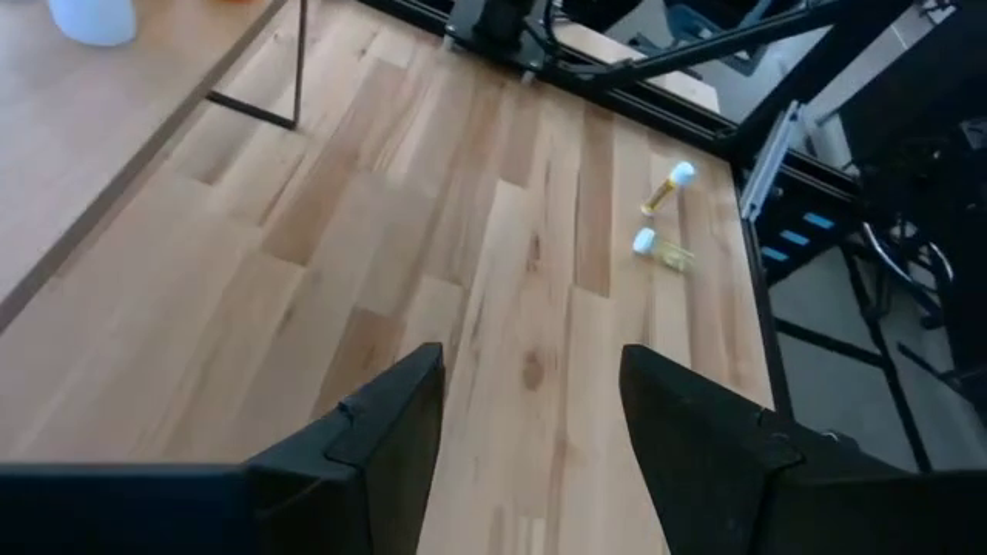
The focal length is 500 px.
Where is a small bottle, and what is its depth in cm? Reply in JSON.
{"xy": [680, 178], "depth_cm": 51.8}
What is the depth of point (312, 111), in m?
0.48
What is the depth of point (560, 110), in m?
0.62
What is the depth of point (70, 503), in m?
0.03
